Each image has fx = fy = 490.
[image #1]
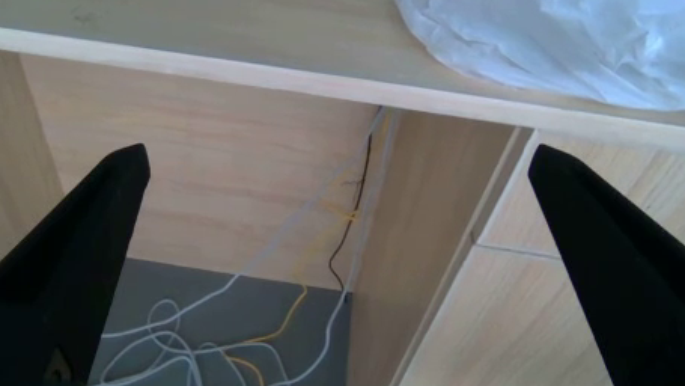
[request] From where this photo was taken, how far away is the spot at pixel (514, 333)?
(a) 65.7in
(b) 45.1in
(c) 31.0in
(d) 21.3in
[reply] d
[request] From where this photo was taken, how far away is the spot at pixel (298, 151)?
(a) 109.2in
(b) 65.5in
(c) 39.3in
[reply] c
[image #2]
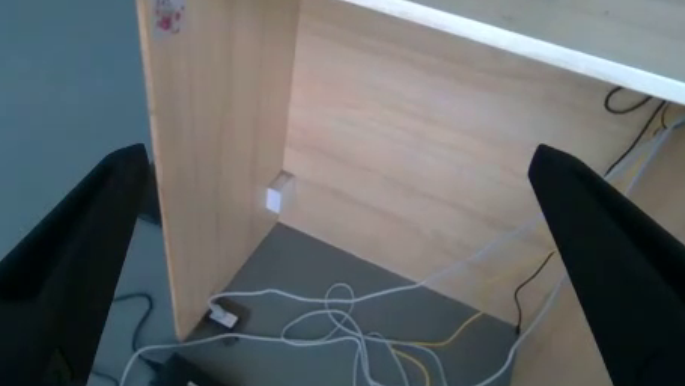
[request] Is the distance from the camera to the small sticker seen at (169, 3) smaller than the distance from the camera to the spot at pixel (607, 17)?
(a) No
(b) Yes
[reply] a
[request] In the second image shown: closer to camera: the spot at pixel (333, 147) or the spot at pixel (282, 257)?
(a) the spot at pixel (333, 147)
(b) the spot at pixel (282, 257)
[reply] a
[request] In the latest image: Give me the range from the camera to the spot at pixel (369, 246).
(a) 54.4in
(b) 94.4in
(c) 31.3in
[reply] a
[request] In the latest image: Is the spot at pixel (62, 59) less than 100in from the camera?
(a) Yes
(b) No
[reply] a
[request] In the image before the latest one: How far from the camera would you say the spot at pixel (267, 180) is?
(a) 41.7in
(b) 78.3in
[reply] a
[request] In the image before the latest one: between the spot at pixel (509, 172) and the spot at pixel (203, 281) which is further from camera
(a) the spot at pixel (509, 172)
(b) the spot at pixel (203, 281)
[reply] b
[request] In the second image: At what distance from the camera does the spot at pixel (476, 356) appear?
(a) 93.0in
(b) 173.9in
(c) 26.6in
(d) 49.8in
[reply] d
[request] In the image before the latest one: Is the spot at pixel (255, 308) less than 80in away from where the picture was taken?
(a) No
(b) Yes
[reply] b
